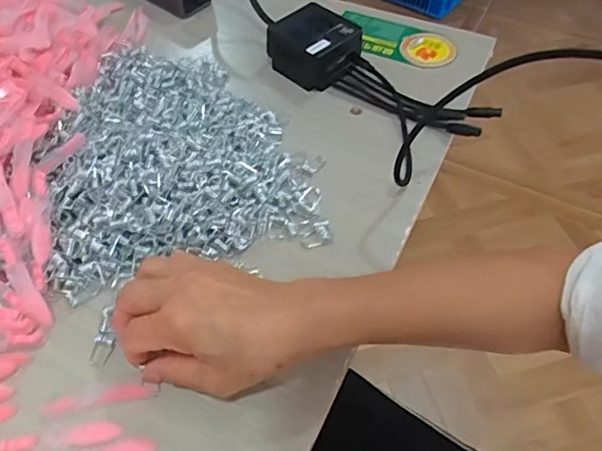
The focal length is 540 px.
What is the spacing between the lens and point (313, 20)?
550mm

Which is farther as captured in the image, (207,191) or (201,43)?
(201,43)

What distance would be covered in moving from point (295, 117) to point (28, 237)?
26.9 cm

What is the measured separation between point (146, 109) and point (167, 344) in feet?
0.87

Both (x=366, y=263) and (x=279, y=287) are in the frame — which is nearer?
(x=279, y=287)

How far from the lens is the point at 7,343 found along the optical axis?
38.8 cm

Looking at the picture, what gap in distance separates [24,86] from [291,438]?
0.36 meters

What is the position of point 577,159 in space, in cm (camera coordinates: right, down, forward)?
(74.8, -18.0, 150.4)

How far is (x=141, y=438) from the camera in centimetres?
35.7

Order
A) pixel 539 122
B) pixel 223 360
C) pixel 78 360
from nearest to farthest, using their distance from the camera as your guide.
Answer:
pixel 223 360 < pixel 78 360 < pixel 539 122

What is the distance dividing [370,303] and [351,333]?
2.4 centimetres

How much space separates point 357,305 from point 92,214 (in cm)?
22.6

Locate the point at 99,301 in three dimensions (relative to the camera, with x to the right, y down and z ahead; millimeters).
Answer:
(-155, 59, 411)

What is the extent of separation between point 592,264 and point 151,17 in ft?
1.74

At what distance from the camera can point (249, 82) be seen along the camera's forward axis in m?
0.57

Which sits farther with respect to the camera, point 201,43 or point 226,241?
point 201,43

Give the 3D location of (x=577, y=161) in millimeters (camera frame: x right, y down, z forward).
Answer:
(747, -176, 1504)

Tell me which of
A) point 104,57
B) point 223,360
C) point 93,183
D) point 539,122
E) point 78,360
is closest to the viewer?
point 223,360

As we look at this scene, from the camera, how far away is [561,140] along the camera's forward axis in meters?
1.54

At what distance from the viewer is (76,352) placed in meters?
0.39

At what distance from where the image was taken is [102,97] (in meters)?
0.52

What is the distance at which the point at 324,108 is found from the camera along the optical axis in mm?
547

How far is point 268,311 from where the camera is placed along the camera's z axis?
0.33 m
